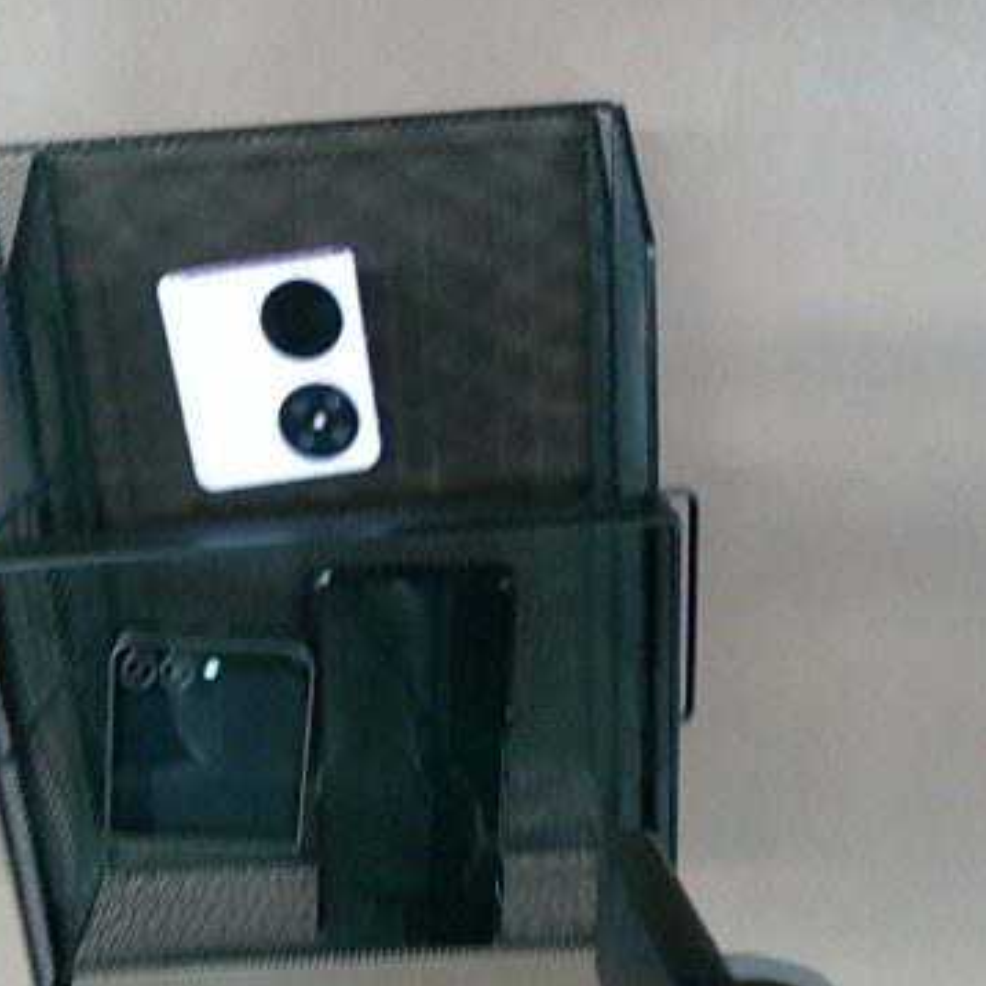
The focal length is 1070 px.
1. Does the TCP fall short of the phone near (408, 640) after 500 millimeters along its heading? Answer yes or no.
no
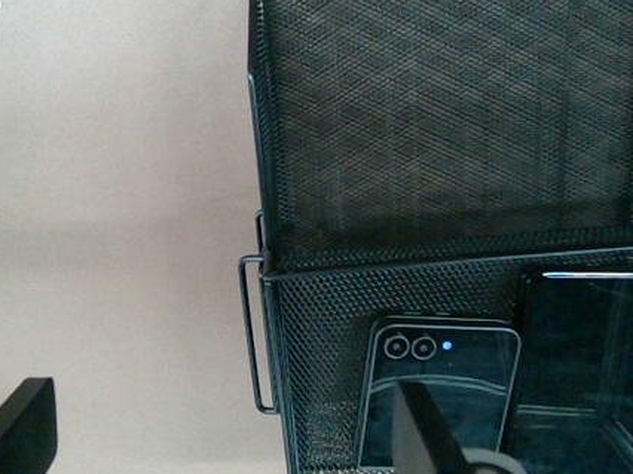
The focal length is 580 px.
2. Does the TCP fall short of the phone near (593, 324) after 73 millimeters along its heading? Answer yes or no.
yes
